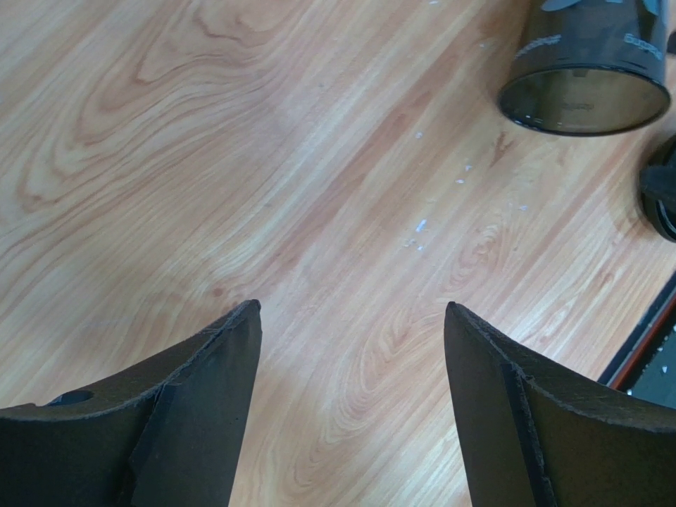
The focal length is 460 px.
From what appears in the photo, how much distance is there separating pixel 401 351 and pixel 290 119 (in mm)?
156

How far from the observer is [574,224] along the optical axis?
324mm

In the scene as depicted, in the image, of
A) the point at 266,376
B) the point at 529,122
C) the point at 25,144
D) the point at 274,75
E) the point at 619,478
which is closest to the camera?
the point at 619,478

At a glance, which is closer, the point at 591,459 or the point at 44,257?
the point at 591,459

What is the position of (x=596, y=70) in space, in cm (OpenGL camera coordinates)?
(12.6, 8.9, -21.7)

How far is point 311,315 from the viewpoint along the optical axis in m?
0.265

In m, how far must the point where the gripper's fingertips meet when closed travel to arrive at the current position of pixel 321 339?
0.126

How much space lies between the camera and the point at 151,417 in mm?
69

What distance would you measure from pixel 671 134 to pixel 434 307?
0.240 m

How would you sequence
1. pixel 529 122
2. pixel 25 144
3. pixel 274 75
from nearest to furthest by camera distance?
1. pixel 25 144
2. pixel 274 75
3. pixel 529 122

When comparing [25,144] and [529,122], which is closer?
[25,144]

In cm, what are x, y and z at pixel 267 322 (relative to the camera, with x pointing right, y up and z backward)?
(-3.9, -3.8, -25.7)

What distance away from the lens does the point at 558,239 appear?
1.053 ft

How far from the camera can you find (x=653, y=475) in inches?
1.88

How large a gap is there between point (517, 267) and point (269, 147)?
0.187m

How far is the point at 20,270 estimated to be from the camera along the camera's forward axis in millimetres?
213

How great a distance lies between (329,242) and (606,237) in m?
0.221

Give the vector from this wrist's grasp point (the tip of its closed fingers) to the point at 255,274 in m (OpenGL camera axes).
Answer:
(-0.049, 0.009, -0.102)

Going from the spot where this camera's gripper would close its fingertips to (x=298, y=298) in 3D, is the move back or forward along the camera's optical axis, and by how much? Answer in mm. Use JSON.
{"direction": "forward", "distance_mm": 112}

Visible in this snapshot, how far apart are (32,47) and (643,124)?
1.019 ft

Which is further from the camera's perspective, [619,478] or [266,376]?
[266,376]

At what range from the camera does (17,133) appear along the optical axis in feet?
0.671

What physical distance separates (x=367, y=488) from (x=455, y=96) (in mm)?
256

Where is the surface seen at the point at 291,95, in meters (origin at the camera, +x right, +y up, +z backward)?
(-0.024, 0.083, -0.242)

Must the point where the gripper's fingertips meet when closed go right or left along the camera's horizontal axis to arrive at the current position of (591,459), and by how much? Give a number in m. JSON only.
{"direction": "right", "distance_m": 0.027}

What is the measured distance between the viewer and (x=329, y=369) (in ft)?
0.900

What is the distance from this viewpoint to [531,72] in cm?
23.6
